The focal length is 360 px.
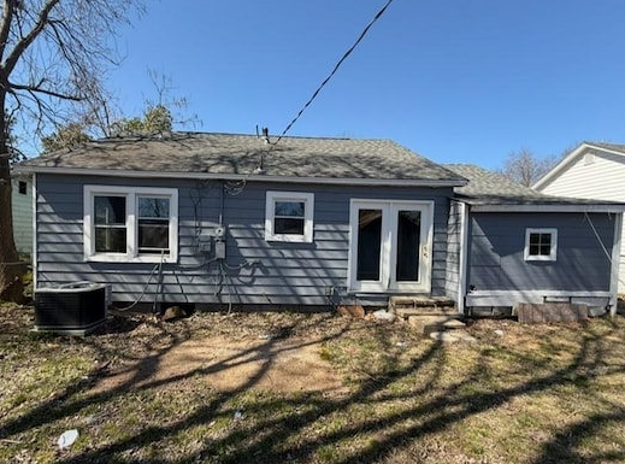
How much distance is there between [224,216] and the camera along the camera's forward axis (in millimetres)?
6967

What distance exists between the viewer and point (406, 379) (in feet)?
13.9

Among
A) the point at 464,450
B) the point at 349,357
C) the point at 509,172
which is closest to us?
the point at 464,450

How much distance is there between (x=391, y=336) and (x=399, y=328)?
533 millimetres

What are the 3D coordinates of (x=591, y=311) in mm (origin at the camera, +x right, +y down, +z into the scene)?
(5540, 1598, 7440)

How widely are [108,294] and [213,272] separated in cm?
195

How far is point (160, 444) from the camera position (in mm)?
2766

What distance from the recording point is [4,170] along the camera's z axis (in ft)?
23.8

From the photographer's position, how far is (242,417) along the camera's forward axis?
3.22 m

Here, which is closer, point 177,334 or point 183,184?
point 177,334

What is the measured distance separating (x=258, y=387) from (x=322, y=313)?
3397mm

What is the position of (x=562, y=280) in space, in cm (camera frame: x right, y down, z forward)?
(489, 96, 733)

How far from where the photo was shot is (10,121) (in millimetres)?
8981

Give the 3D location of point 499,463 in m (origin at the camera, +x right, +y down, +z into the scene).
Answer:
(1.38, 1.71, 2.67)

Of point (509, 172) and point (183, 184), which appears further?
point (509, 172)

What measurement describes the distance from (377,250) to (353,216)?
2.91ft

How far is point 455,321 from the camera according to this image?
6.59m

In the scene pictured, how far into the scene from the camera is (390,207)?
7424mm

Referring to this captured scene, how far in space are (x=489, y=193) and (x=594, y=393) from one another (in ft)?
16.8

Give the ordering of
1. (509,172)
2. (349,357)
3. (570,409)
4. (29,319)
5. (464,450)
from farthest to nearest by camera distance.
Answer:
(509,172), (29,319), (349,357), (570,409), (464,450)

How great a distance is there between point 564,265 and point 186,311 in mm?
7432

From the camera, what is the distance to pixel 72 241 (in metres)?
6.58

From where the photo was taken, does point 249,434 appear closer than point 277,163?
Yes
